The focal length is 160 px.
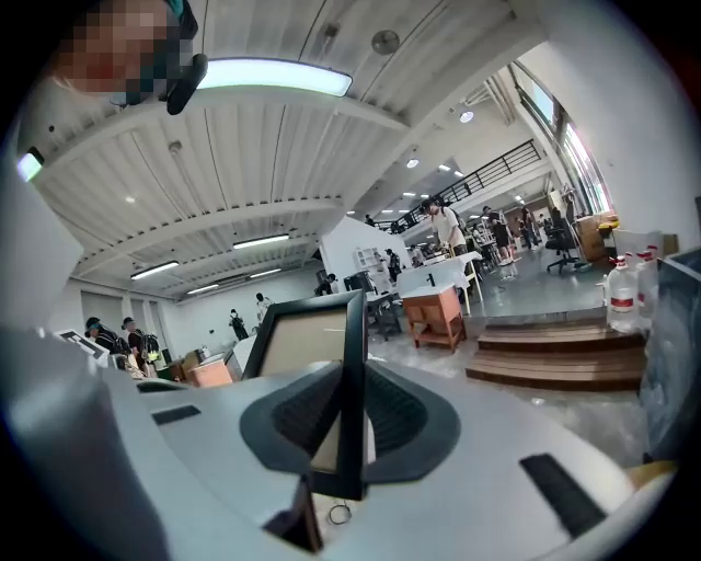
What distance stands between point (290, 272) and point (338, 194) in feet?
11.832

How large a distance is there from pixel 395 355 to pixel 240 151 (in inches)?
129.55

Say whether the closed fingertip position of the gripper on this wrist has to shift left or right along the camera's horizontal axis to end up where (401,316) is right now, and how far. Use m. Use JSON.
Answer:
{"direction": "right", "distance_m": 0.937}

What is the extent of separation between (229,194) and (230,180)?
0.308 metres

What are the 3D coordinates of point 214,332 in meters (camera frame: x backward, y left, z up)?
(-4.348, 4.572, -1.720)

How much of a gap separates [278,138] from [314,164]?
28.34 inches

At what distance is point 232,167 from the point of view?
1.520m

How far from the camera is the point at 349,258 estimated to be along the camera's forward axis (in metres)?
5.585

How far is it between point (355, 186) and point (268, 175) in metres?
1.506

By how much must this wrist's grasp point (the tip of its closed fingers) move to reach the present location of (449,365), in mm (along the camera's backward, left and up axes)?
(-1443, -1056, -882)

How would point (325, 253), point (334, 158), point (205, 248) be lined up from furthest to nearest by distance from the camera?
point (325, 253) > point (205, 248) > point (334, 158)

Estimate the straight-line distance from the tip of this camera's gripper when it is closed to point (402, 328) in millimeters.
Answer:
3172

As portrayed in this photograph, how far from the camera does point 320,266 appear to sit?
20.754 feet

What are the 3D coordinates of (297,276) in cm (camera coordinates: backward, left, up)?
(-587.4, 206.1, 12.5)

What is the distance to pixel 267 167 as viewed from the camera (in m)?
1.791

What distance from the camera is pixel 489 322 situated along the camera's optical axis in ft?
5.324

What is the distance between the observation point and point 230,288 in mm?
4845

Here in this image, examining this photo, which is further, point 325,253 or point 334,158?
point 325,253

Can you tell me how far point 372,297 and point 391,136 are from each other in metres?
2.661

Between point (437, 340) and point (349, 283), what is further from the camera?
point (349, 283)

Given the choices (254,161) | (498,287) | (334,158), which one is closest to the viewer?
(254,161)

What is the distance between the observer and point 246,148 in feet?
4.521

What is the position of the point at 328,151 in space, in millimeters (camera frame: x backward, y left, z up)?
(-1927, 352, 1763)

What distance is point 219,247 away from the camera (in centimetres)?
323.8

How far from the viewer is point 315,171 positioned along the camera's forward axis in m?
2.251

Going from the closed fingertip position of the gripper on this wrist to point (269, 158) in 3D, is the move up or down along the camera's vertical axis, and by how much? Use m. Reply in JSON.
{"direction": "up", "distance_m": 1.578}

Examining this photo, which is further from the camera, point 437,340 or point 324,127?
point 437,340
